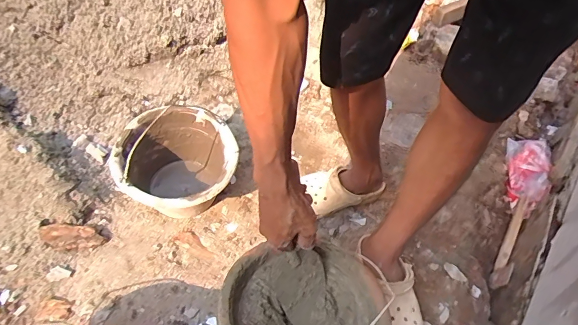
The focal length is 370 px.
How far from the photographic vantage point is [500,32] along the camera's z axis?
438 mm

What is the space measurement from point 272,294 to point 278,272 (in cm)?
3.7

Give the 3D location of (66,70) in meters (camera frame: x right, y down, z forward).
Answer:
(-0.546, -0.226, 0.906)

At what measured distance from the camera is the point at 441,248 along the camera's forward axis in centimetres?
82.6

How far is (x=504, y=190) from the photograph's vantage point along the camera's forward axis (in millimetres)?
980

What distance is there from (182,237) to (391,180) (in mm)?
543

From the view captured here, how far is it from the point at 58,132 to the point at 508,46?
928 millimetres

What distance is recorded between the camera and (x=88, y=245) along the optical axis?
0.763 meters

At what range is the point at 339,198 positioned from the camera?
2.720 ft

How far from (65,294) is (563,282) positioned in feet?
2.879

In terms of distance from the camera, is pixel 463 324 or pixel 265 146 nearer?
pixel 265 146

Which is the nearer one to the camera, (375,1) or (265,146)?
(265,146)

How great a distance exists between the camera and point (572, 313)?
497mm

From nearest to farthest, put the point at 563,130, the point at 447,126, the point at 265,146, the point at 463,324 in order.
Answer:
the point at 265,146 < the point at 447,126 < the point at 463,324 < the point at 563,130

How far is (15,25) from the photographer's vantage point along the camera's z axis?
87.0cm

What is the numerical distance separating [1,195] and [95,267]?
0.276m

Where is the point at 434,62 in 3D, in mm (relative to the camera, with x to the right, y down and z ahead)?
(485, -332, 1231)

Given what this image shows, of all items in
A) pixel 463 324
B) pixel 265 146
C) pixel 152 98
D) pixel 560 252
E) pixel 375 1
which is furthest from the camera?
pixel 152 98

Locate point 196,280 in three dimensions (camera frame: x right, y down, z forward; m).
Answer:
(-0.185, 0.237, 0.740)

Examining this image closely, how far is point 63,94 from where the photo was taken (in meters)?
0.903

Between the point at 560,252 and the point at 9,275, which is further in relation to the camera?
the point at 9,275

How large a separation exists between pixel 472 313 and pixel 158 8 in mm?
1018

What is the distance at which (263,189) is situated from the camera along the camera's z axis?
45.5cm
